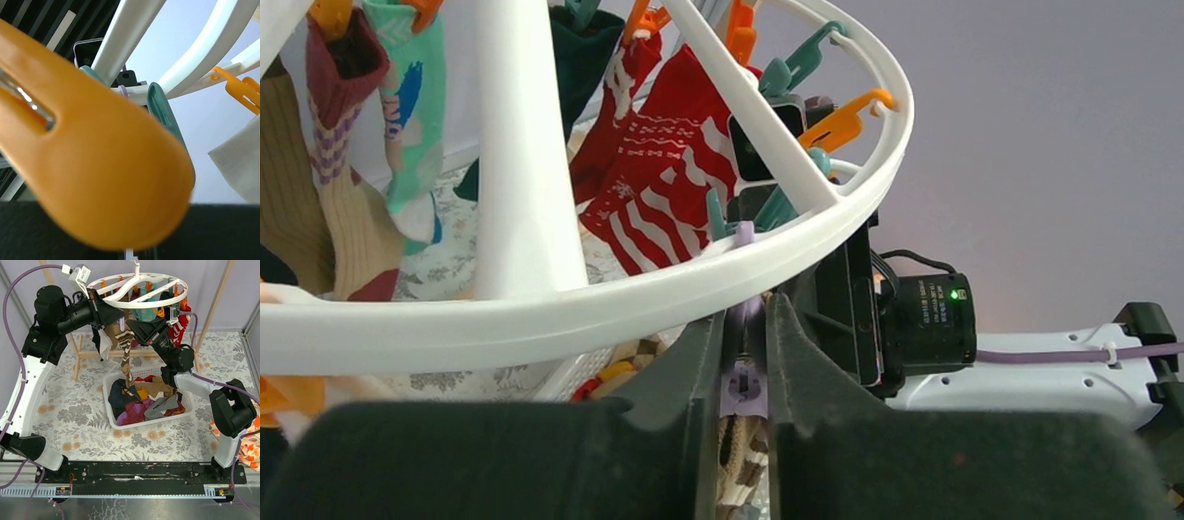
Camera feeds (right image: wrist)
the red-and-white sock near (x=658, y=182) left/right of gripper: Left.
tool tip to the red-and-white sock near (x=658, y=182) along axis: 5.3 in.
